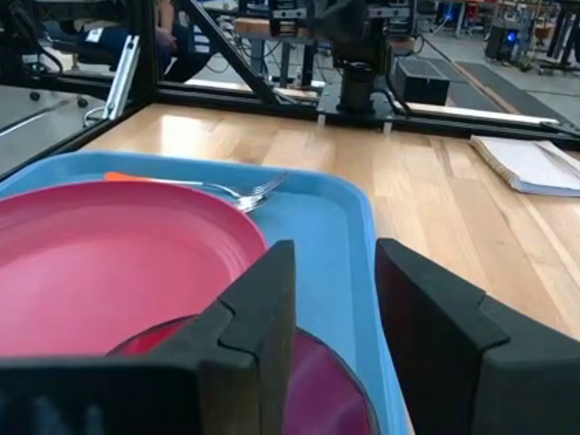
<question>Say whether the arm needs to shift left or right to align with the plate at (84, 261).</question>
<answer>left</answer>
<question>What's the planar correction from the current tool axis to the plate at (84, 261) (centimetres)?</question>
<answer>left by 17.7, then down by 11.8</answer>
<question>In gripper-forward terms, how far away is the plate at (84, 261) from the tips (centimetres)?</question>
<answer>20.1</answer>
